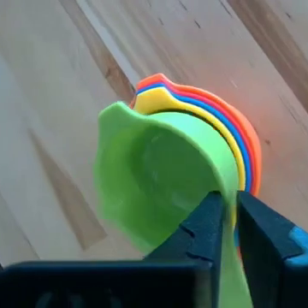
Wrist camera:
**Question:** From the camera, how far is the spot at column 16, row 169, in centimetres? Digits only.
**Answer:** 28

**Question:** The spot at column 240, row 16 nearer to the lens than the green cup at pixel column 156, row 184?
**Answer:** no

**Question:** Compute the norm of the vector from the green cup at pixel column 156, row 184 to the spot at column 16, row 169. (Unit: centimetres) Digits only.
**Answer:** 19

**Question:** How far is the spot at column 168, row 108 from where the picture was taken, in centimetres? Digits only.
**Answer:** 13

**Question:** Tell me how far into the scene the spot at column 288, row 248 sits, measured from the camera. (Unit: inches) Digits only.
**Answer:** 2

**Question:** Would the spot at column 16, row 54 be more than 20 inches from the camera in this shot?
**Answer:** no

